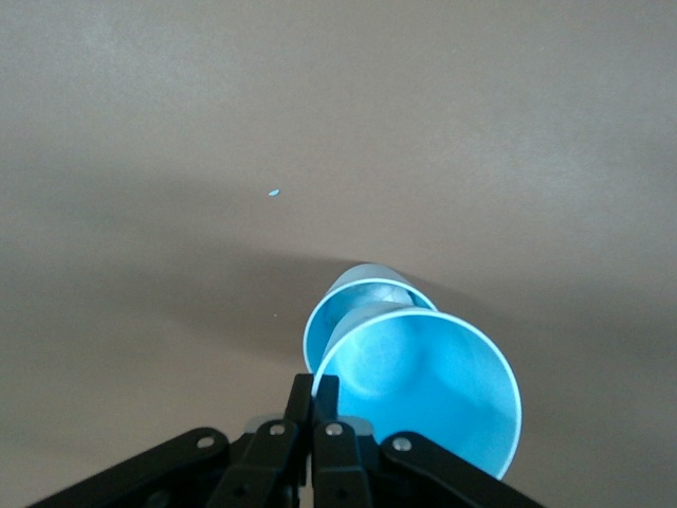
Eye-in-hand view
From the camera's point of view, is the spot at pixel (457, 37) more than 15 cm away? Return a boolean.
true
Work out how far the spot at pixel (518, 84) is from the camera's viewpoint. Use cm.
26.1
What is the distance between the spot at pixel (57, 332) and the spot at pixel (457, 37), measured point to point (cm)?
35.3
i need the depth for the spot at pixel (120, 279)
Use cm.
29.8
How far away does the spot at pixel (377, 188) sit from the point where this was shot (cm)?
27.8
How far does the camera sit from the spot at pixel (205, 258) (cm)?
29.3
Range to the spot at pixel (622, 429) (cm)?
30.7
